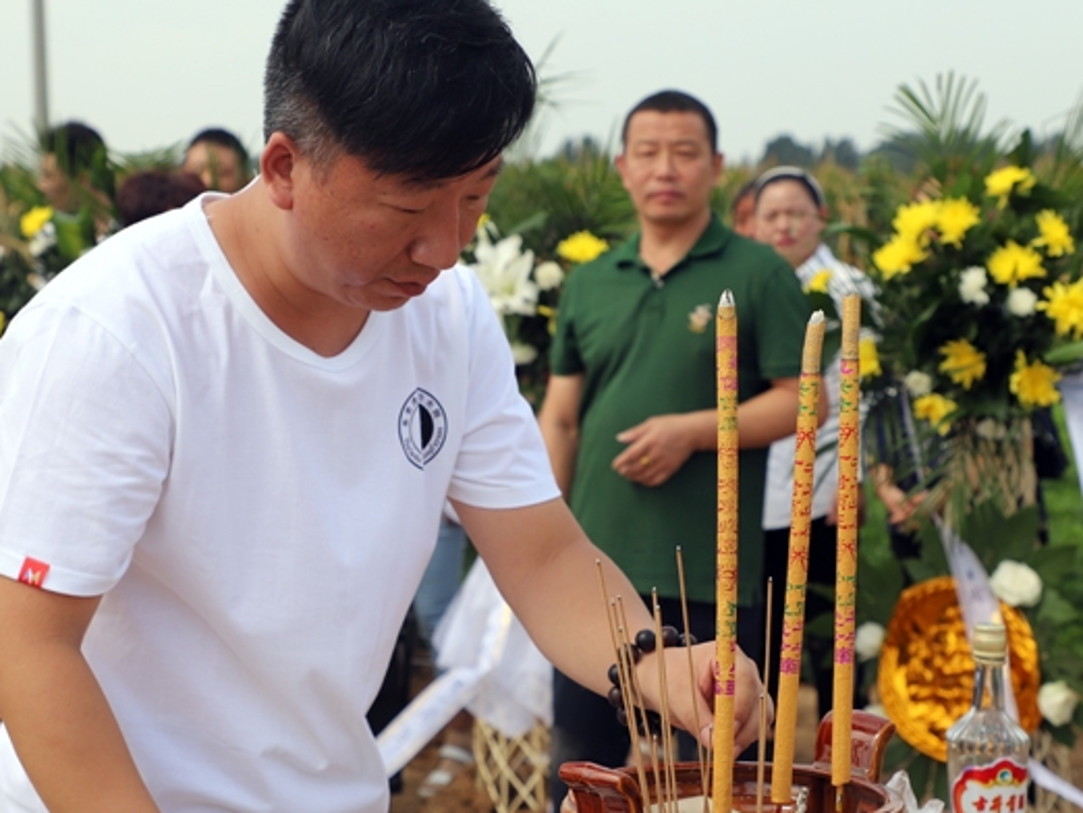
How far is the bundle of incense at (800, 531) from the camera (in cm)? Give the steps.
Edge pixels: (816, 310), (778, 812)
Physical size ≈ 40.6 cm
Size in the image = √((816 − 778)² + (812 − 310)²) = 503 px
Focal length ≈ 1660 px
Depth = focal length × physical size ÷ size in the image = 1660 × 40.6 ÷ 503 = 134.0 cm
